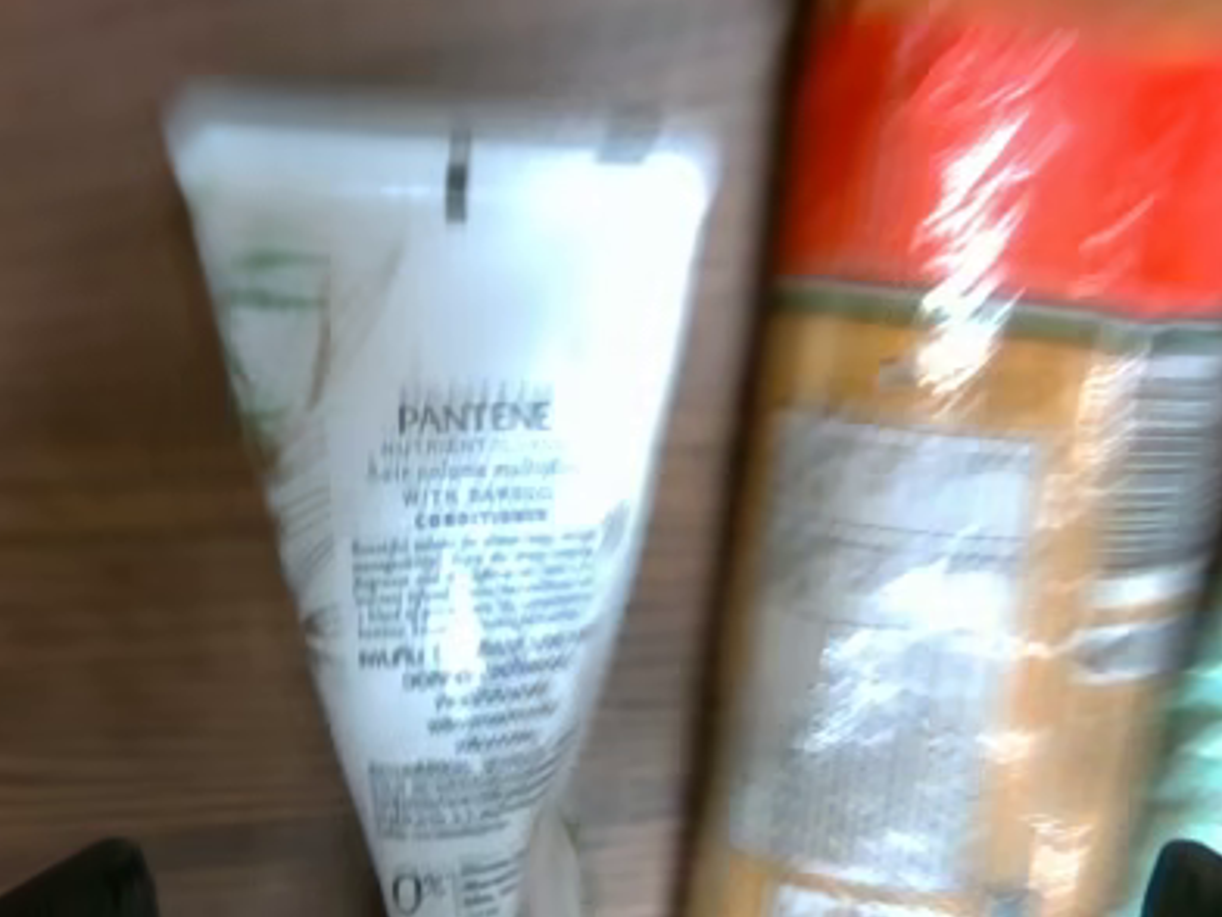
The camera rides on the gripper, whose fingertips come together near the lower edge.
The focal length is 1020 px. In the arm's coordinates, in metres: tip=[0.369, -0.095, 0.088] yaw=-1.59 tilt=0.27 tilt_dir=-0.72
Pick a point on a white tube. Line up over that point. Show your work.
White tube: at (447, 251)
Where the gripper would land: (558, 663)
Gap right in the picture ≈ -0.014 m
Gap up in the picture ≈ 0.060 m
Picture right, in the arm's axes = (cos(yaw), sin(yaw)) = (cos(-1.59), sin(-1.59)) = (-0.019, -1.000)
Picture up, in the arm's axes = (-sin(yaw), cos(yaw)) = (1.000, -0.019)
Move = gap right · picture right + gap up · picture up = -0.014 · (-0.019, -1.000) + 0.060 · (1.000, -0.019) = (0.060, 0.013) m
Goal = tip + move = (0.369, -0.095) + (0.060, 0.013) = (0.429, -0.082) m
Length of the move = √(0.060² + 0.013²) = 0.061 m
Already lined up (within 0.02 m)? 0.061 ≥ 0.02, so no
